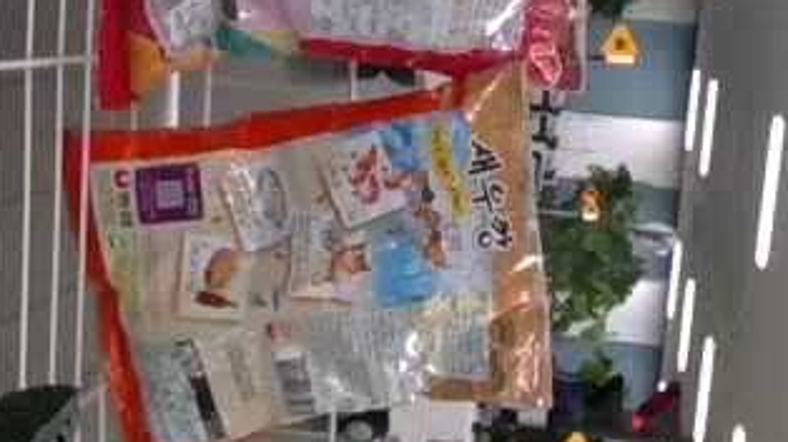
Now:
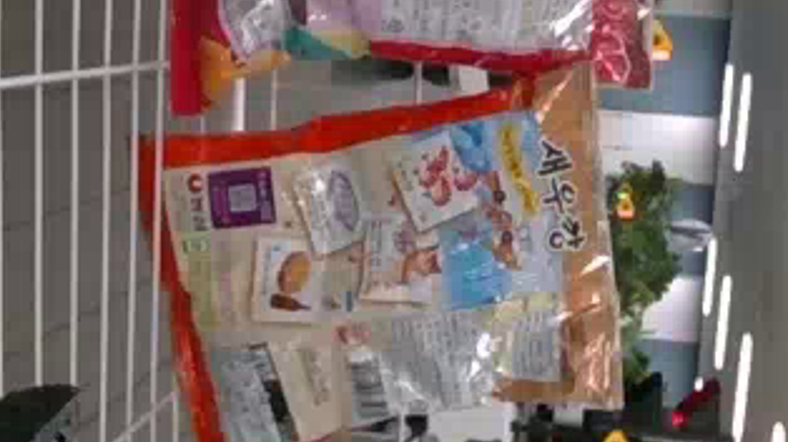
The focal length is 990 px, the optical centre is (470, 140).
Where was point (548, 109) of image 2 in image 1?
[478, 109]
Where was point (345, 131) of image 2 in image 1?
[274, 128]
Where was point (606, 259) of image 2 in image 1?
[535, 260]
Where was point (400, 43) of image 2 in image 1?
[330, 41]
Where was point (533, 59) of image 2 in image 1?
[463, 58]
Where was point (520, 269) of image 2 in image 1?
[449, 268]
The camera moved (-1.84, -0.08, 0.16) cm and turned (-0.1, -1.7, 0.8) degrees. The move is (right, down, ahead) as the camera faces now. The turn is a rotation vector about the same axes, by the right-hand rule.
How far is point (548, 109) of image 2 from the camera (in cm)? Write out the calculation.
Match in image 1: (478, 109)
Lens distortion: small
Without the rotation = (478, 109) rotated by (0.1, 1.7, -0.8) degrees = (507, 107)
Shift in x = 507 - 548 = -41 px
Pixels from centre = 507 - 470 = 37 px
Depth = (focal length · move right - pixels from centre · move ahead) / shift = (990 · (-1.84) - 37 · 0.16) / (-41) = (-1821.6 - 5.92) / (-41) = -1827.52 / (-41) = 44.6 cm
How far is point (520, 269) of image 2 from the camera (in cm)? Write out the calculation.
Match in image 1: (449, 268)
Lens distortion: small
Without the rotation = (449, 268) rotated by (0.1, 1.7, -0.8) degrees = (480, 266)
Shift in x = 480 - 520 = -40 px
Pixels from centre = 480 - 470 = 10 px
Depth = (focal length · move right - pixels from centre · move ahead) / shift = (990 · (-1.84) - 10 · 0.16) / (-40) = (-1821.6 - 1.6) / (-40) = -1823.2 / (-40) = 45.6 cm
